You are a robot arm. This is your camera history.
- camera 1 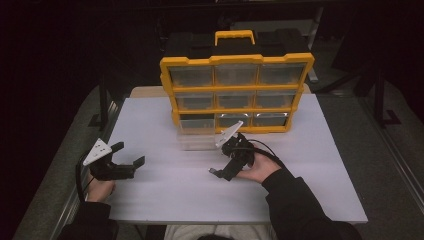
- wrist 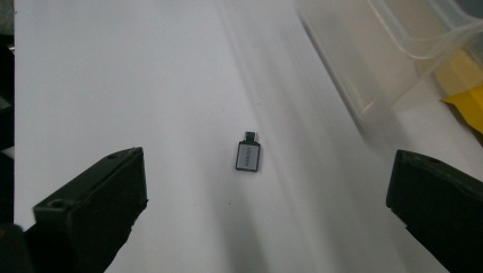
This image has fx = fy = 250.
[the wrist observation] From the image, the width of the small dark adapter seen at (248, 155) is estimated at 0.6 inches.
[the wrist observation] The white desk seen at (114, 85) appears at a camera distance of 7.4 inches.
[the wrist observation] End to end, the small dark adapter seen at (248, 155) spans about 1.0 inches.
